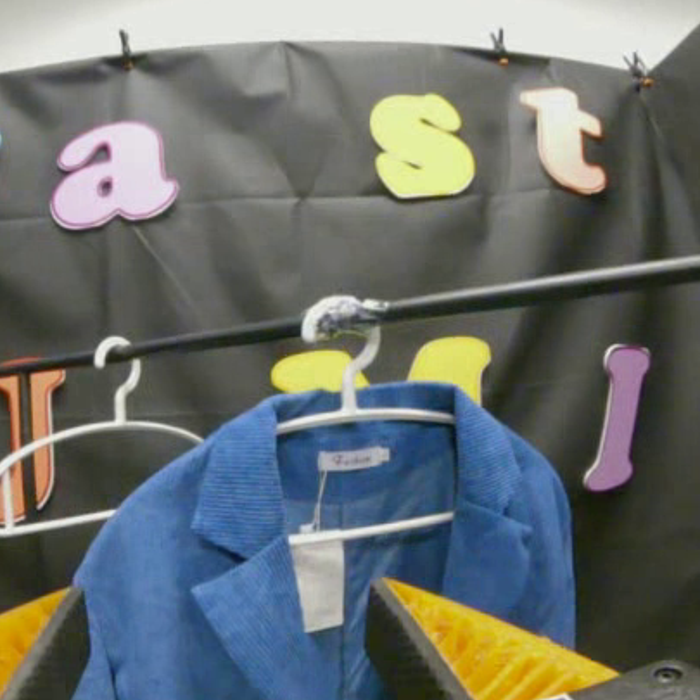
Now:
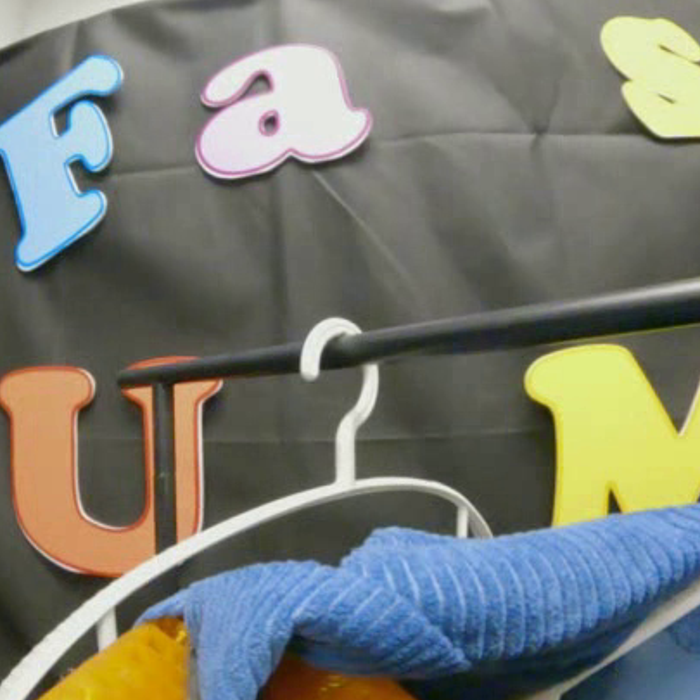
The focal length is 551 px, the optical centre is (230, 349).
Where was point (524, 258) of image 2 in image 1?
[277, 291]
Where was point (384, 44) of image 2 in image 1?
[199, 122]
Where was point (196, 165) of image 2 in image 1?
[50, 216]
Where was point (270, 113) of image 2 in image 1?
[106, 179]
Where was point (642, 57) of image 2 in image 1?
[401, 131]
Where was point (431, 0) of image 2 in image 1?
[242, 85]
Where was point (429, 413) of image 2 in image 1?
[209, 398]
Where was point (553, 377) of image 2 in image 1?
[290, 372]
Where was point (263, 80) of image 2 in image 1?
[104, 150]
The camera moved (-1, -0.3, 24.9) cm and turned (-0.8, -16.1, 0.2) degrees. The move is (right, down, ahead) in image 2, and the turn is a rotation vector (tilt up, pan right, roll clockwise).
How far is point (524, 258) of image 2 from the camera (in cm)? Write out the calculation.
In image 1: (277, 291)
Lens distortion: too large to triangulate
Estimated depth ≈ 48.2 cm
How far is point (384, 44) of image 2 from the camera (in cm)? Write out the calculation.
In image 1: (199, 122)
Lens distortion: too large to triangulate
Estimated depth ≈ 57.3 cm
